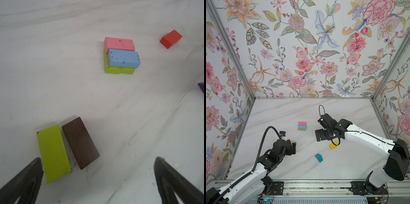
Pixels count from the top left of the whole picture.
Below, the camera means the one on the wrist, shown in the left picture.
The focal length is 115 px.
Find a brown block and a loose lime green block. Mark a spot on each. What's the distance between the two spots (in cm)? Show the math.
Brown block: at (80, 141), depth: about 15.9 cm
Loose lime green block: at (52, 151), depth: about 14.8 cm
Difference across the image: about 3.5 cm
Depth difference = 15.9 - 14.8 = 1.1 cm
Total distance = sqrt(difference across the image^2 + depth difference^2) = sqrt(3.5^2 + 1.1^2) = 3.7 cm
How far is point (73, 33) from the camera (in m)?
0.265
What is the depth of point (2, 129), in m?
0.161
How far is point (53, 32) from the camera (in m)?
0.254
